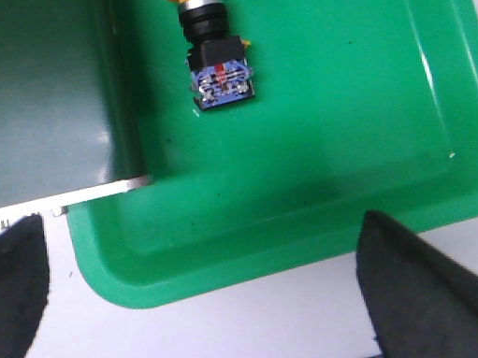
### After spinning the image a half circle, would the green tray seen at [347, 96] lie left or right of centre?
Left

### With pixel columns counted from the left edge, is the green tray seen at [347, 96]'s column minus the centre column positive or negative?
Positive

